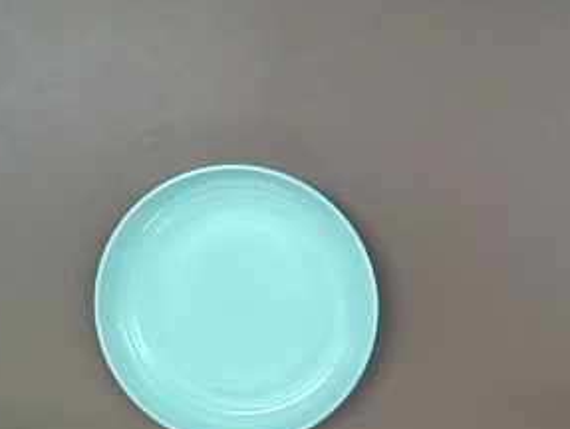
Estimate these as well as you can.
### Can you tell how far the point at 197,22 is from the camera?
The depth is 56.2 centimetres.

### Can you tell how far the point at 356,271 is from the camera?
The depth is 53.5 centimetres.

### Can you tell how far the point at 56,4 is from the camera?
The depth is 57.4 centimetres.

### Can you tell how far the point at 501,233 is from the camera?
The depth is 53.9 centimetres.

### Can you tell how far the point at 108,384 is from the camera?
The depth is 57.8 centimetres.

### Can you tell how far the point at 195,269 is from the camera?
The depth is 56.1 centimetres.

